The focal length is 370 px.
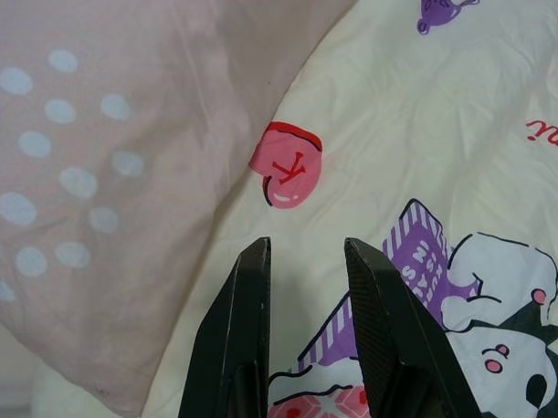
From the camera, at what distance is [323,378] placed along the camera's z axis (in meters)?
0.243

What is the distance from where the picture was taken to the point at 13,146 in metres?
0.178

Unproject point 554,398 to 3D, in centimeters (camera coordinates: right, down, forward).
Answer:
(19.4, 13.3, 25.9)

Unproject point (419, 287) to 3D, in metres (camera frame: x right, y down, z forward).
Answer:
(0.102, 0.057, 0.266)

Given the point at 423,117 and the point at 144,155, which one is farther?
the point at 423,117

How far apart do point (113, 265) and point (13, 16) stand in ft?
0.462

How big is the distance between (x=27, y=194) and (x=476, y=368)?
29.9cm

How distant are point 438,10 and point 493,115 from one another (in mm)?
153

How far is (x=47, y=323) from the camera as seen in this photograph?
189mm

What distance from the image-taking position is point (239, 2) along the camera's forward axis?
9.60 inches

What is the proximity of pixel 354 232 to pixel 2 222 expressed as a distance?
0.707 feet

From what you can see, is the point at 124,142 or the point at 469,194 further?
the point at 469,194

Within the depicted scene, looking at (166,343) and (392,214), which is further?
(392,214)

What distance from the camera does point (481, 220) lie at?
0.292m

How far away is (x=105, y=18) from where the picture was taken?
0.194 m

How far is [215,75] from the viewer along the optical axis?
0.224m

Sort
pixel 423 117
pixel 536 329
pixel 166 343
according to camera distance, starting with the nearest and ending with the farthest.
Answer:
pixel 166 343 → pixel 536 329 → pixel 423 117

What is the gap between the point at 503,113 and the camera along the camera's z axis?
0.340m

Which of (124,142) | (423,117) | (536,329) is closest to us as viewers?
(124,142)

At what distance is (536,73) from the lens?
0.366 meters

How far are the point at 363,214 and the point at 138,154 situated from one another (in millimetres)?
166

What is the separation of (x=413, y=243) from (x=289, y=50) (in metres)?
0.184

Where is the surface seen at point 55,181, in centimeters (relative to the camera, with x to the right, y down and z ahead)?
(-11.2, -1.4, 18.1)
